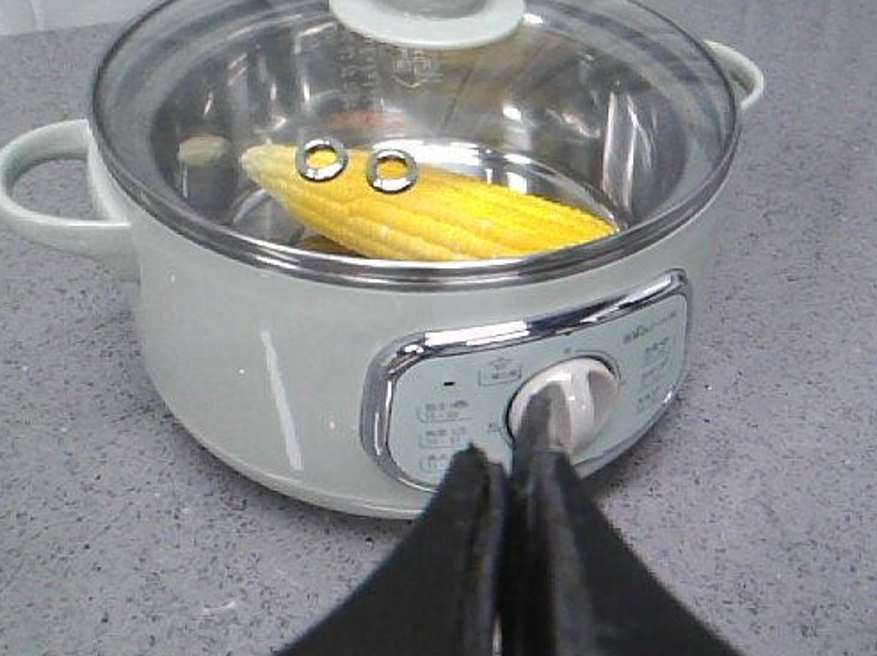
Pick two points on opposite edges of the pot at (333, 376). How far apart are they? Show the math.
Physical size ≈ 23.6 cm
Edges: (96, 71), (686, 359)
Size in pixels = √((686 - 96)² + (359 - 71)²) = 657 px
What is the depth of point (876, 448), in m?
0.389
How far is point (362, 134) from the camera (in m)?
0.421
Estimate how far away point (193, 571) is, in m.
0.324
